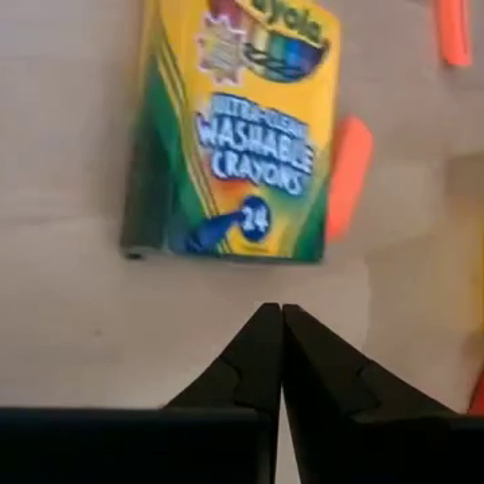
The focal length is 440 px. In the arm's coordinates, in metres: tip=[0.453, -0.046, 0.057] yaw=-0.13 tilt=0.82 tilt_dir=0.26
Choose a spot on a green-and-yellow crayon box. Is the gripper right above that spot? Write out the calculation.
Green-and-yellow crayon box: at (239, 128)
Going straight down, the gripper lands at: (146, 293)
Error right in the picture ≈ 0.021 m
Error up in the picture ≈ 0.056 m
Picture right, in the arm's axes = (cos(yaw), sin(yaw)) = (cos(-0.13), sin(-0.13)) = (0.992, -0.130)
Picture up, in the arm's axes = (-sin(yaw), cos(yaw)) = (0.130, 0.992)
Move = error right × picture right + error up × picture up = 0.021 × (0.992, -0.130) + 0.056 × (0.130, 0.992) = (0.028, 0.053) m
Target = tip + move = (0.453, -0.046) + (0.028, 0.053) = (0.481, 0.007) m
Distance to move = √(0.028² + 0.053²) = 0.060 m
Lined up (within 0.02 m)? 0.060 ≥ 0.02, so no
